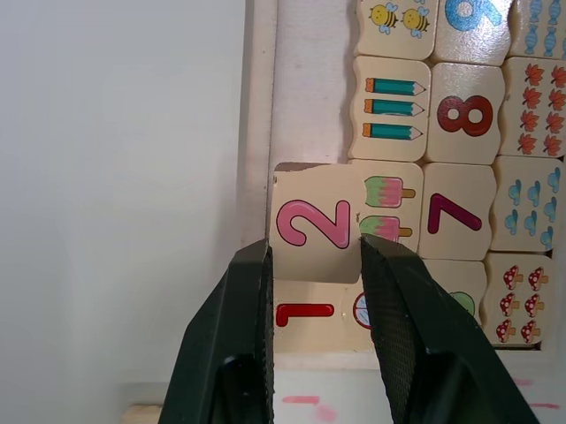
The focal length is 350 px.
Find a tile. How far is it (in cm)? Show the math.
Location: (525, 218)
Edge pixels: (525, 251), (529, 158)
Size in the image = sqrt((529 - 525)^2 + (251 - 158)^2) = 93 px
Real size ≈ 3.6 cm
Distance = focal length * real size / size in the image = 350 * 3.6 / 93 = 13.5 cm
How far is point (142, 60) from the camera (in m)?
0.116
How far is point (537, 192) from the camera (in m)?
0.131
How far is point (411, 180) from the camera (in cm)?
12.6
